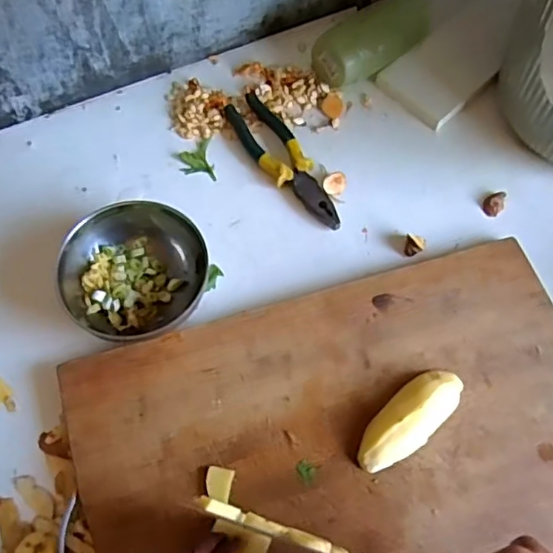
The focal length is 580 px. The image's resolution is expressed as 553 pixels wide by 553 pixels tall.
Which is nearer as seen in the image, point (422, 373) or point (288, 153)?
point (422, 373)

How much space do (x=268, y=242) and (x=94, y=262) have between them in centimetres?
18.2

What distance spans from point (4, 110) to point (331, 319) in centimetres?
44.2

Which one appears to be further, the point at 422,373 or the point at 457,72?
the point at 457,72

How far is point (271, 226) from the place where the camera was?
0.641 metres

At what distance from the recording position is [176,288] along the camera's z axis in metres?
0.599

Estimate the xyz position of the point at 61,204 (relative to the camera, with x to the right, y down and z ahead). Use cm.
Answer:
(-23.7, -8.0, 64.5)

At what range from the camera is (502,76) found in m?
0.690

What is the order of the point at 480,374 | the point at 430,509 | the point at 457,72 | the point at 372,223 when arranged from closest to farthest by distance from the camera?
the point at 430,509 < the point at 480,374 < the point at 372,223 < the point at 457,72

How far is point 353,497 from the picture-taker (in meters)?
0.513

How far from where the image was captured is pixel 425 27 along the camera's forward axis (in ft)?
2.425

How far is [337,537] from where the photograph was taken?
1.630ft

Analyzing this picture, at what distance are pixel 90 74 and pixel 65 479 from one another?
0.447 metres

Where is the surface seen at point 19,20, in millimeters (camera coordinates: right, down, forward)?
(-257, -256, 584)

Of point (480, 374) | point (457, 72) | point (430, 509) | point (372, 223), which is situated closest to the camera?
point (430, 509)

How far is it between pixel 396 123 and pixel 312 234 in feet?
0.619

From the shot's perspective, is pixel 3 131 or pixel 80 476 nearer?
pixel 80 476

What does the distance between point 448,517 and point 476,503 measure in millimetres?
28

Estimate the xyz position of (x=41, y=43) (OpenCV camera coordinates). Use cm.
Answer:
(-24.8, -24.6, 61.7)

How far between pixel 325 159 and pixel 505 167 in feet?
0.676

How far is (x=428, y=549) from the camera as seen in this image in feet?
1.625

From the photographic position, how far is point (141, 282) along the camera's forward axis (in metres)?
0.598

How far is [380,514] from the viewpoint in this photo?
1.667ft
